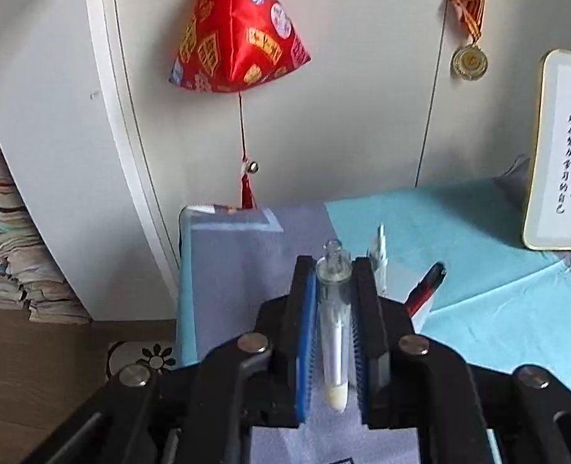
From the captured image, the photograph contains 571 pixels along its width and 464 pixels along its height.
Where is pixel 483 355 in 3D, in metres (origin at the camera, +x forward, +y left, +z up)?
(0.314, -0.178, -0.122)

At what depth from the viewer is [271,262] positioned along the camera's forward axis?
0.411 meters

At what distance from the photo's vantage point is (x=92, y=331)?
922 mm

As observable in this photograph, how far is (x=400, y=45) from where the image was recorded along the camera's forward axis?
21.38 inches

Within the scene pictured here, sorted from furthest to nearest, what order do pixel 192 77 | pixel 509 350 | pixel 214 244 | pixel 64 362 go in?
pixel 64 362
pixel 192 77
pixel 214 244
pixel 509 350

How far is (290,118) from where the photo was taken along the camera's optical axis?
2.029 ft

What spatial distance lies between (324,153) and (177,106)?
269mm

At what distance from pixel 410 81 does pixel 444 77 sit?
0.066m

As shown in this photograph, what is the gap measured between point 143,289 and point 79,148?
35.1cm

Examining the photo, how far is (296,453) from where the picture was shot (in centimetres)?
26.8

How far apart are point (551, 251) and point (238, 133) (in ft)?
1.656

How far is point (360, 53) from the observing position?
549 millimetres

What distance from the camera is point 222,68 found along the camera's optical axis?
382 mm

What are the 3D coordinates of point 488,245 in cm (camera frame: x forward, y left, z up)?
(40.8, -23.5, -2.2)

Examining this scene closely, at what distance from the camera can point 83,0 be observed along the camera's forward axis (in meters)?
0.387

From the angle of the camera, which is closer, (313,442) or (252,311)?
(313,442)

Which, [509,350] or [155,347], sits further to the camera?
[155,347]
